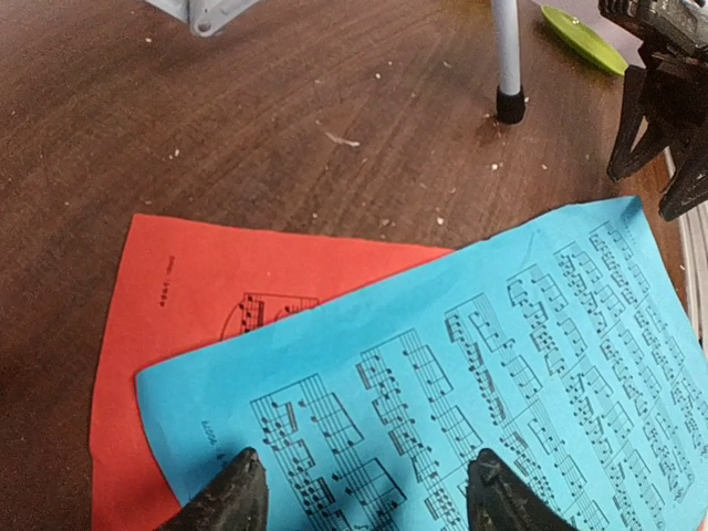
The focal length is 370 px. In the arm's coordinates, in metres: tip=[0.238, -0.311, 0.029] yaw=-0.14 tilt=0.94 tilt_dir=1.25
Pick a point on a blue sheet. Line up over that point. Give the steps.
Blue sheet: pixel (539, 345)
Going straight down, the gripper lands at: (352, 467)
Offset right in the picture ≈ 0.083 m
Offset up in the picture ≈ 0.048 m
Picture right, in the arm's axes = (cos(yaw), sin(yaw)) = (cos(-0.14), sin(-0.14)) = (0.990, -0.140)
Picture up, in the arm's axes = (-sin(yaw), cos(yaw)) = (0.140, 0.990)
Move = offset right × picture right + offset up × picture up = 0.083 × (0.990, -0.140) + 0.048 × (0.140, 0.990) = (0.089, 0.036) m
New position = tip + move = (0.238, -0.311) + (0.089, 0.036) = (0.327, -0.275) m
Length of the move = √(0.089² + 0.036²) = 0.096 m
Lined up before the move (within 0.02 m)? 0.096 ≥ 0.02, so no
